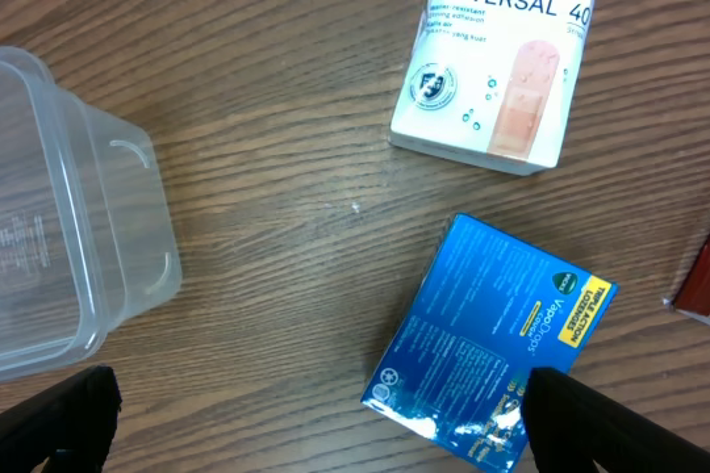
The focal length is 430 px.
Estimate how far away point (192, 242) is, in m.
0.266
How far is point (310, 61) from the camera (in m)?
0.250
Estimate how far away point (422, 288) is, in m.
0.215
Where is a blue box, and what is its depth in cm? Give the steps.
Location: (509, 306)
Edge pixels: (437, 443), (538, 250)
Size in pixels = √((538 - 437)² + (443 - 250)²) = 218 px
True size ≈ 10.9 cm
Distance = focal length × true size / size in pixels = 430 × 10.9 / 218 = 21.5 cm
